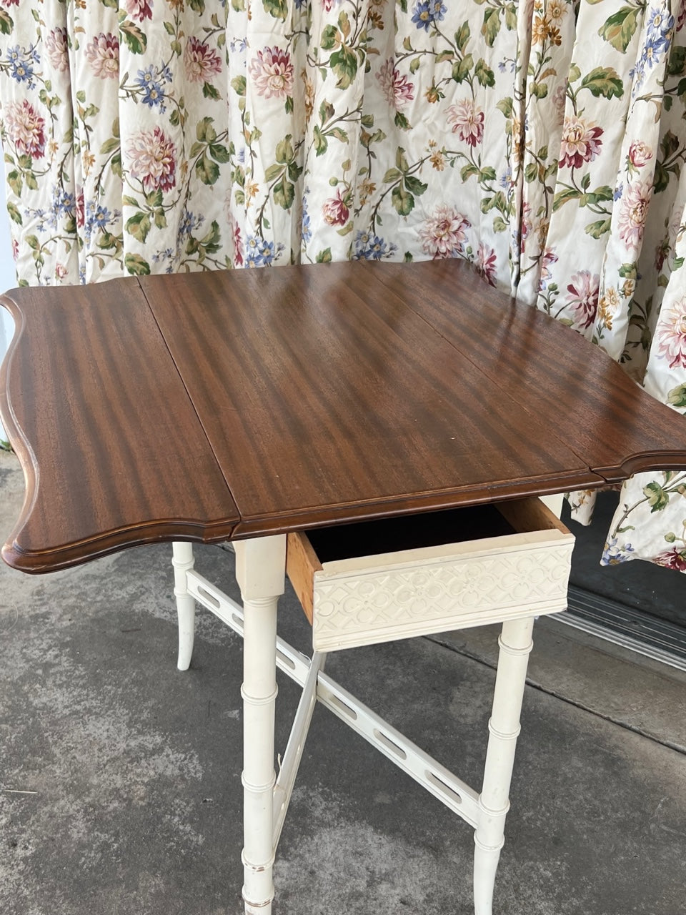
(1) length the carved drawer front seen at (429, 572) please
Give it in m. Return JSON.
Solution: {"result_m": 0.39}
